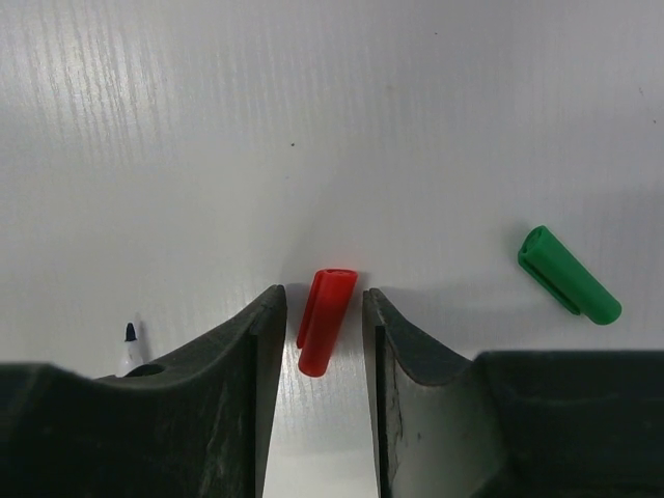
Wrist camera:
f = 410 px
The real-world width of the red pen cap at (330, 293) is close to 1.4 centimetres.
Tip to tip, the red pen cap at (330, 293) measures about 4.2 centimetres.
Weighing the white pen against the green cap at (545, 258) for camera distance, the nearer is the green cap.
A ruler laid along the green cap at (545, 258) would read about 4.2 centimetres.
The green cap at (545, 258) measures 1.4 centimetres across.
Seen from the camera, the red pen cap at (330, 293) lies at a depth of 14.4 centimetres.
